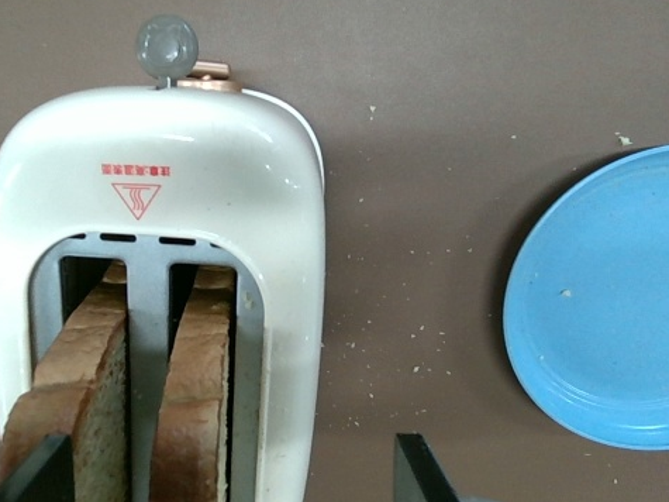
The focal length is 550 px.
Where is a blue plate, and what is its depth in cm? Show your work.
Location: (610, 292)
Edges: (609, 165), (609, 443)
Size in the image = 443 - 165 = 278 px
True size ≈ 18.1 cm
Distance from the camera = focal length * true size / size in the image = 550 * 18.1 / 278 = 35.8 cm
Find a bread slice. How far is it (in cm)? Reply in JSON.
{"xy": [188, 471], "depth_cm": 14.7}
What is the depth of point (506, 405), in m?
0.376
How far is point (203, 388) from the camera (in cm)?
16.7
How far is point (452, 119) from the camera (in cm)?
33.3
